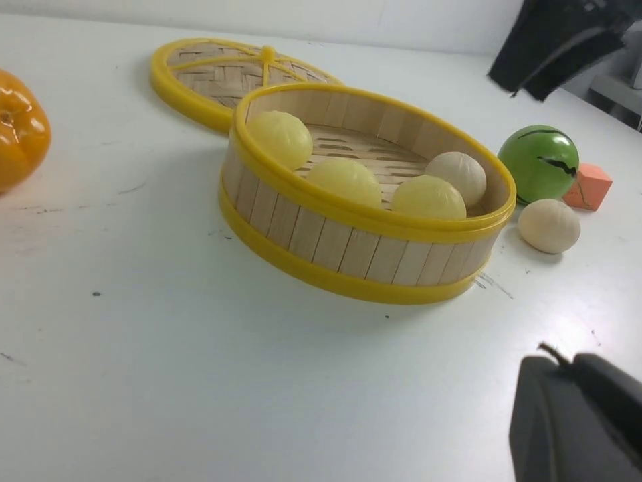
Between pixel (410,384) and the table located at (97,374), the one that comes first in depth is the table located at (97,374).
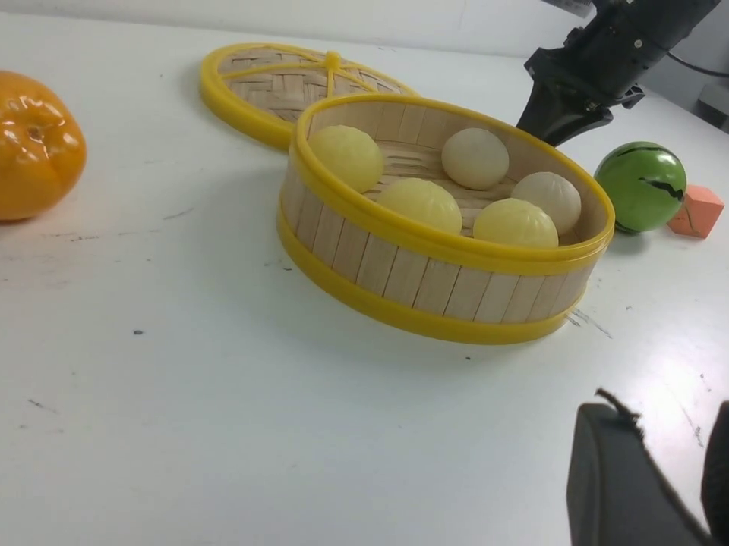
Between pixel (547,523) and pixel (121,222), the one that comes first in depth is pixel (547,523).
